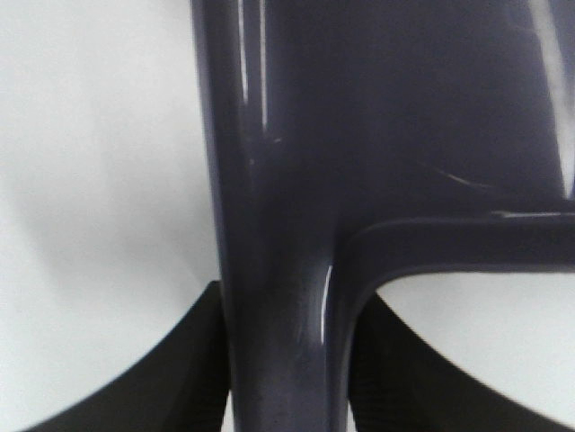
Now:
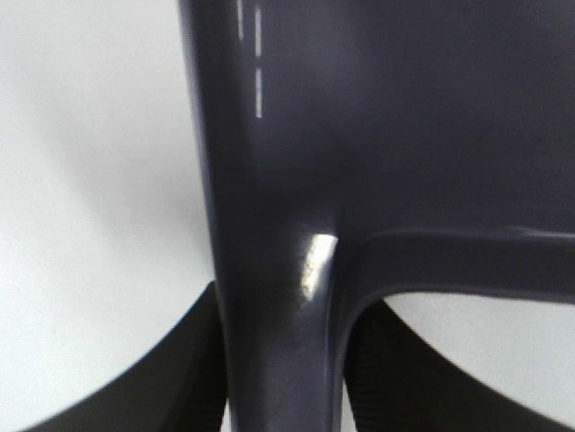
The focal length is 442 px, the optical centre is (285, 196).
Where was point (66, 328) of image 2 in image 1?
[18, 296]
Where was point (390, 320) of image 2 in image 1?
on the gripper
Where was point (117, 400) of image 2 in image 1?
on the gripper
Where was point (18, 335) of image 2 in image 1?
out of view
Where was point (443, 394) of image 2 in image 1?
on the gripper
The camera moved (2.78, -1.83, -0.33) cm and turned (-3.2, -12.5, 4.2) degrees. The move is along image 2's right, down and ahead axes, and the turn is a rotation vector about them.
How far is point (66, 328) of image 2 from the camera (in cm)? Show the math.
In image 1: (18, 296)
Lens distortion: small
Corrected for the turn = (18, 296) rotated by (3.2, 12.5, -4.2) degrees = (144, 276)
Disparity in x = 144 − 66 = 78 px
Pixels from centre = 144 − 285 = -141 px
Depth = (focal length × move right − pixels from centre × move ahead) ÷ disparity = (442 × 2.78 − (-141) × (-0.33)) ÷ 78 = (1228.76 − 46.53) ÷ 78 = 1182.23 ÷ 78 = 15.2 cm
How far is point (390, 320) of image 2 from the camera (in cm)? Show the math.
In image 1: it moves with the camera, so can't triangulate
Depth ≈ 9.4 cm
